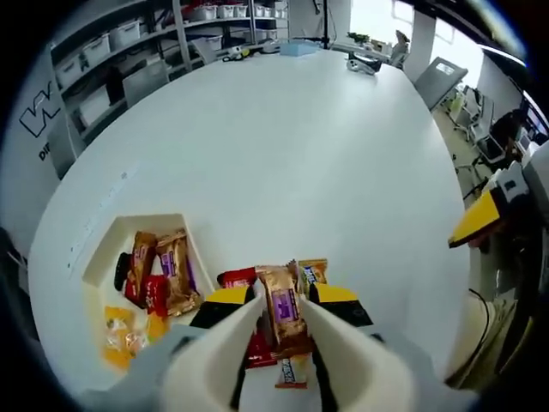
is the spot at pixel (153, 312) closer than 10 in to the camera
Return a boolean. true
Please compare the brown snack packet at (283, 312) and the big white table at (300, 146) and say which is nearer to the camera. The brown snack packet, by the look of it.
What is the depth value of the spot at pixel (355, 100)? 371 mm.
